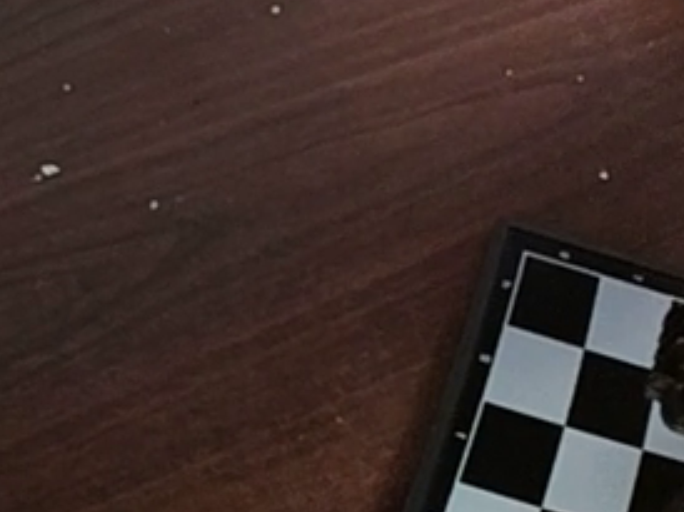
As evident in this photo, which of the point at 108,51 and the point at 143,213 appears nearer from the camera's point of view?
the point at 143,213

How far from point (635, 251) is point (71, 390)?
24.3 centimetres

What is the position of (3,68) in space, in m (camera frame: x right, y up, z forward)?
(-0.172, 0.095, 0.396)

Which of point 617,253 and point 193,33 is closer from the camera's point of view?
point 617,253

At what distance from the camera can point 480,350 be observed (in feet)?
1.031

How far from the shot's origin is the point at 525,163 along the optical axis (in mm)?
370

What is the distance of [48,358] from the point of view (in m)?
0.328

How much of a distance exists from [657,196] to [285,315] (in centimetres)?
17.4

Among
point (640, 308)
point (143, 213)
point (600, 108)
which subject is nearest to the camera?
point (640, 308)

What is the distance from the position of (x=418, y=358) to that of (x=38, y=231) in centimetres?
17.3

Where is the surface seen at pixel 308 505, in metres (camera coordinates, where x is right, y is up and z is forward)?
(-0.011, -0.093, 0.304)

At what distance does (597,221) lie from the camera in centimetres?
35.7

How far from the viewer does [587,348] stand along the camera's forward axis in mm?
314

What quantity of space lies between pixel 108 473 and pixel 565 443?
0.172 m

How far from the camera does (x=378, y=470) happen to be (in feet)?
1.019

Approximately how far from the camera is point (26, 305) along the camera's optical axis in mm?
338

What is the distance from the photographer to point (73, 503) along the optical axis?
0.302 metres

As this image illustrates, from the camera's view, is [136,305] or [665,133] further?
[665,133]

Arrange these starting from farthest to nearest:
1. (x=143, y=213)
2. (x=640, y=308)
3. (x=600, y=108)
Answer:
(x=600, y=108) > (x=143, y=213) > (x=640, y=308)

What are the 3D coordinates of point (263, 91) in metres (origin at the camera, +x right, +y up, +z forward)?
(-0.036, 0.077, 0.388)

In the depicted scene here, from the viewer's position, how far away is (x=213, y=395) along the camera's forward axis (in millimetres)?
323

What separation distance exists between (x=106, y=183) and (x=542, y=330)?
0.199 m

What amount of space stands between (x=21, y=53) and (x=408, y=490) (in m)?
0.285
